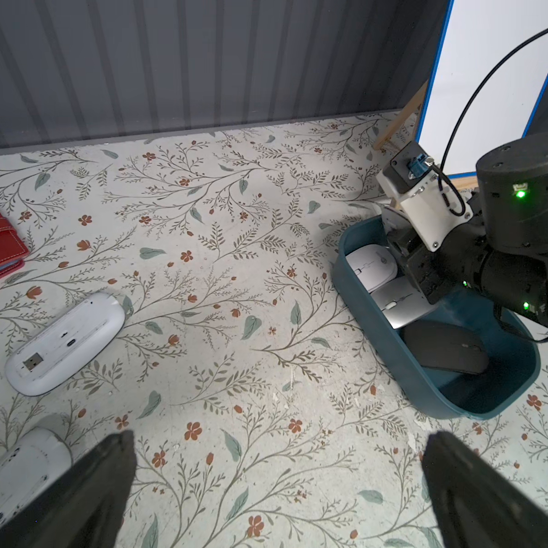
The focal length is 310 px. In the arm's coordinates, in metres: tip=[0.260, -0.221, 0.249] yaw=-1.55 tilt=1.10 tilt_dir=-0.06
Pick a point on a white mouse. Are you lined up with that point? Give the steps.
White mouse: at (371, 261)
Going straight down, the gripper lands at: (233, 489)
Offset right in the picture ≈ 0.163 m
Offset up in the picture ≈ 0.240 m
Picture right, in the arm's axes = (cos(yaw), sin(yaw)) = (cos(-1.55), sin(-1.55)) = (0.021, -1.000)
Picture up, in the arm's axes = (-sin(yaw), cos(yaw)) = (1.000, 0.021)
Move = offset right * picture right + offset up * picture up = 0.163 * (0.021, -1.000) + 0.240 * (1.000, 0.021) = (0.243, -0.158) m
Goal = tip + move = (0.260, -0.221) + (0.243, -0.158) = (0.503, -0.379) m
Distance to move = sqrt(0.243^2 + (-0.158)^2) = 0.290 m
Lined up (within 0.02 m)? 0.290 >= 0.02, so no
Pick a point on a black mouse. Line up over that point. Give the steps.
Black mouse: at (447, 347)
Going straight down, the gripper lands at: (233, 489)
Offset right in the picture ≈ 0.249 m
Offset up in the picture ≈ 0.138 m
Picture right, in the arm's axes = (cos(yaw), sin(yaw)) = (cos(-1.55), sin(-1.55)) = (0.021, -1.000)
Picture up, in the arm's axes = (-sin(yaw), cos(yaw)) = (1.000, 0.021)
Move = offset right * picture right + offset up * picture up = 0.249 * (0.021, -1.000) + 0.138 * (1.000, 0.021) = (0.143, -0.246) m
Goal = tip + move = (0.260, -0.221) + (0.143, -0.246) = (0.403, -0.467) m
Distance to move = sqrt(0.143^2 + (-0.246)^2) = 0.285 m
Lined up before moving (within 0.02 m)? 0.285 >= 0.02, so no
